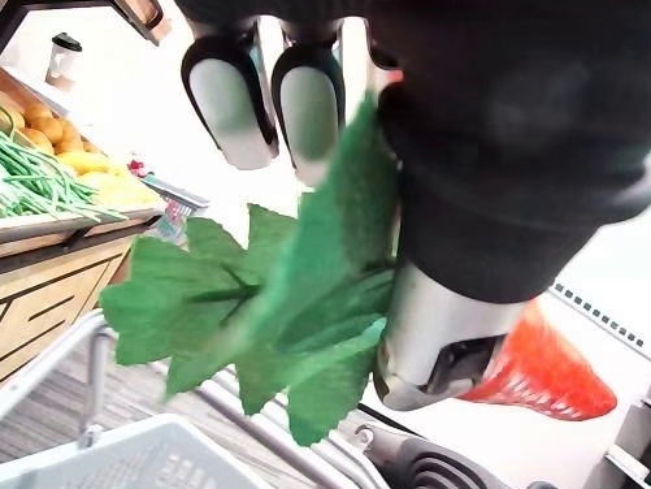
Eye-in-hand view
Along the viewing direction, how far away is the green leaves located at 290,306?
10.4 cm.
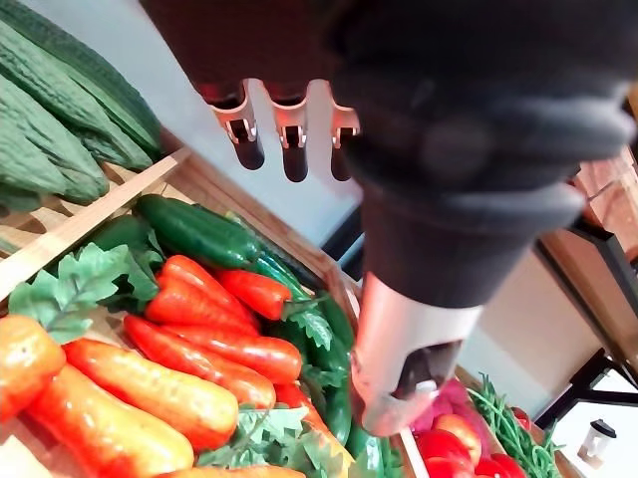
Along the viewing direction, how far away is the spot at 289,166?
22.0 cm.
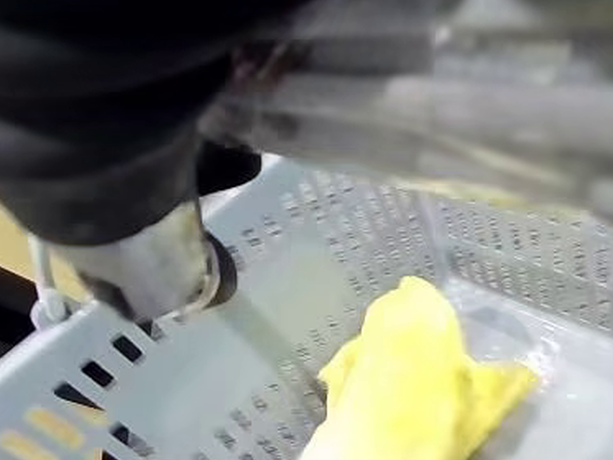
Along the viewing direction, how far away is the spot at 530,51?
5.2 cm.
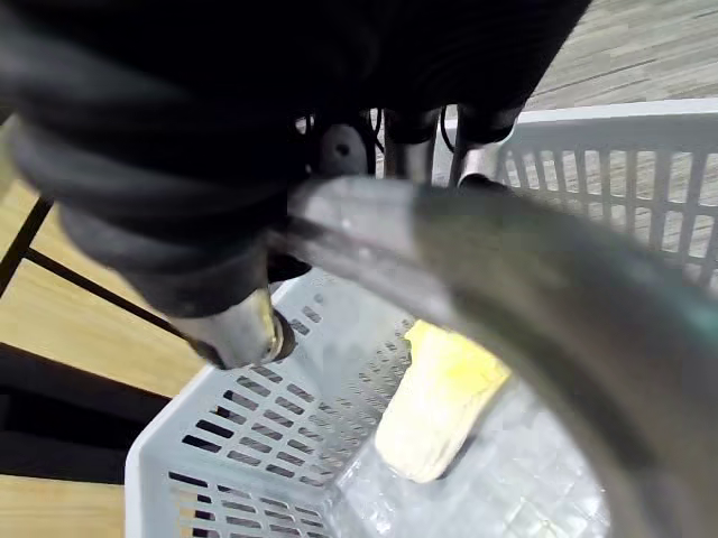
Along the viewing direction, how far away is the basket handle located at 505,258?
5.3 cm.
